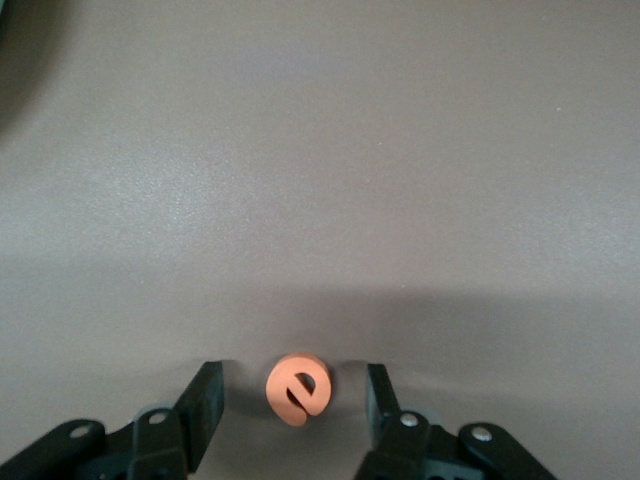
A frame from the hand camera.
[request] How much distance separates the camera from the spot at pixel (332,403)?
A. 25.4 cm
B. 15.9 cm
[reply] B.
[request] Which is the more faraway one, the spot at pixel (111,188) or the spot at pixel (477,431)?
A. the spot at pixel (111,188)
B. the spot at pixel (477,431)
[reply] A.
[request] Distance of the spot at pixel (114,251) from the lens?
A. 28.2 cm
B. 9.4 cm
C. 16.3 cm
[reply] C.
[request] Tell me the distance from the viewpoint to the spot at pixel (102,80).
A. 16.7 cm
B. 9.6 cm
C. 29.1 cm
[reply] A.
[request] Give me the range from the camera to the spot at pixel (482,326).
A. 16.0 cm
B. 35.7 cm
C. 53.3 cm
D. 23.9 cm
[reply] A.
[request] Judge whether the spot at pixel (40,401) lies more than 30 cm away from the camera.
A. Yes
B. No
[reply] B.
